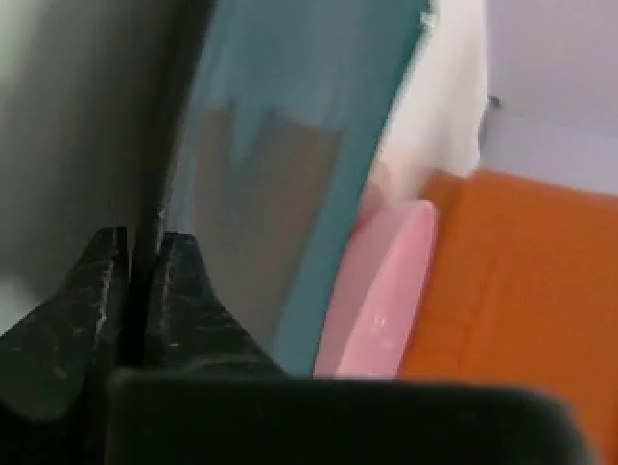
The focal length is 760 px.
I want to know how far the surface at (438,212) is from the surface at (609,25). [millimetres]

~252mm

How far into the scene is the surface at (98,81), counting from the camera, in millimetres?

~148mm

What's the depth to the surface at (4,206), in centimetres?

~13.3cm

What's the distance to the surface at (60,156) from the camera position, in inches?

~5.7in

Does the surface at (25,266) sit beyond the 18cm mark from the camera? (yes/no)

no

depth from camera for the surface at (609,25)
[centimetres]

~67.7cm

